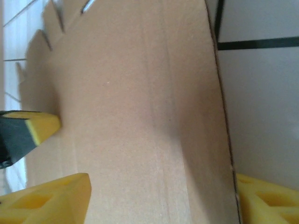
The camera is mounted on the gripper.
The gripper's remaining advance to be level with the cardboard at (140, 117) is 56mm.
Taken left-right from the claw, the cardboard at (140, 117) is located 9mm to the left.
